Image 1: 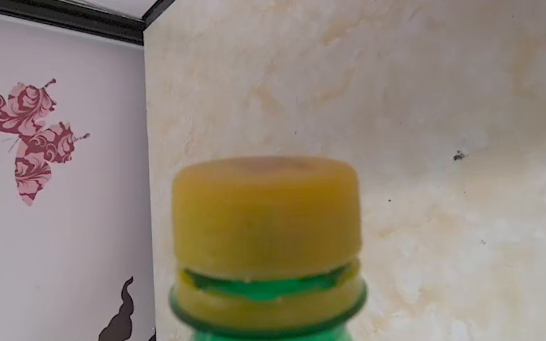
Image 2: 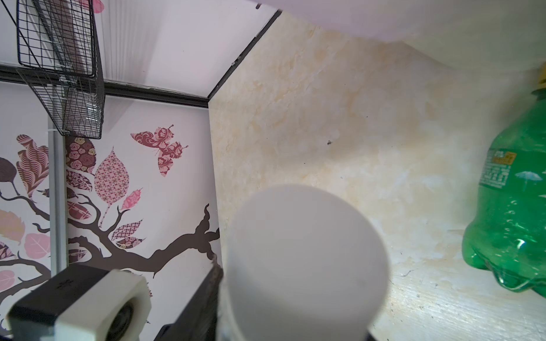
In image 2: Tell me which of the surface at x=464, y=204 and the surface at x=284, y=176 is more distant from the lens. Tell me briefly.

That's the surface at x=284, y=176.

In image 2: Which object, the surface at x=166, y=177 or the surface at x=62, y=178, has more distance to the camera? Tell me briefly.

Farther: the surface at x=166, y=177

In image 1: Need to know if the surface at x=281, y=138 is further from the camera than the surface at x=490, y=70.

Yes

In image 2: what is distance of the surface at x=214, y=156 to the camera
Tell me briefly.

Somewhere near 29.4 in.

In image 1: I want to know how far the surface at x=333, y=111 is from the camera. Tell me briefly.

Around 17.2 in.

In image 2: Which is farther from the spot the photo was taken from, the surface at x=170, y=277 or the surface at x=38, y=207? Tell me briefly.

The surface at x=170, y=277 is further away.

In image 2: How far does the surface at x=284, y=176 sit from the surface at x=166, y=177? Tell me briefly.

Just about 19.8 in.

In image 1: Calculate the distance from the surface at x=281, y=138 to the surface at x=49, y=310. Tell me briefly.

Just about 18.3 in.

